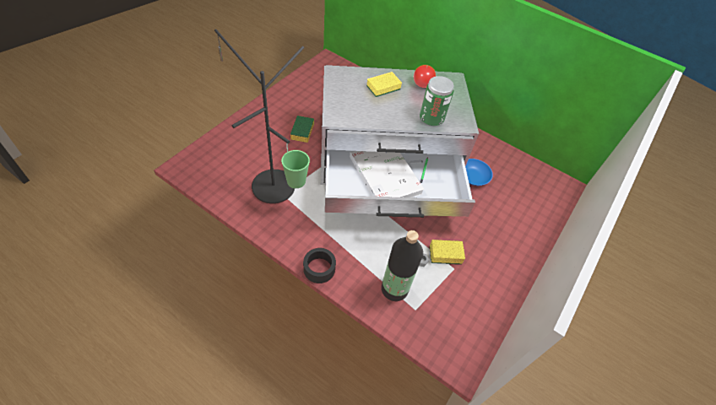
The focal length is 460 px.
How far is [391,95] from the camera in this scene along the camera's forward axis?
1547 mm

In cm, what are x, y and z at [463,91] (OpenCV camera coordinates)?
(37.1, -38.9, 159.4)

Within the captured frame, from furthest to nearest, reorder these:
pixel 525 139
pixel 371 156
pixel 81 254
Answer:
pixel 81 254 → pixel 525 139 → pixel 371 156

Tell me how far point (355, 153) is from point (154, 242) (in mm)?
1182

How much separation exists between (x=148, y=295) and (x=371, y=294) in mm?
1142

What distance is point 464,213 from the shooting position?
148.5 cm

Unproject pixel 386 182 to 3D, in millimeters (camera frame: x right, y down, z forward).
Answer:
(94, -66, 1520)

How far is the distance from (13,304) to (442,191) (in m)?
1.860

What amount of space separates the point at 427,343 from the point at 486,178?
70.5 cm

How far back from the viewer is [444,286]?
1.457 metres

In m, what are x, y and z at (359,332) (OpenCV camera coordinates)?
(0.006, 0.567, 1.994)

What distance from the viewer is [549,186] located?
1753 millimetres

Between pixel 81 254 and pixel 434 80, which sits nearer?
pixel 434 80

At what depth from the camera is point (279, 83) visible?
1.983 meters

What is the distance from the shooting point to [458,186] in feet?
5.162

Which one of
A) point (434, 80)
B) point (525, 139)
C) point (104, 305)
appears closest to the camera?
point (434, 80)

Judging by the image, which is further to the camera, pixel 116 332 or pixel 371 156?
pixel 116 332

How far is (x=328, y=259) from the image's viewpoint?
1.457 m

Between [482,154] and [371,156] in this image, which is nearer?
[371,156]

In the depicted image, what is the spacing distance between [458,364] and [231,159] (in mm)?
1061

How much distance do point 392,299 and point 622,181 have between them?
2.325ft

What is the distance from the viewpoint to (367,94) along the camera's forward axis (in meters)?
1.542

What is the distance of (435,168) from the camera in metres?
1.614
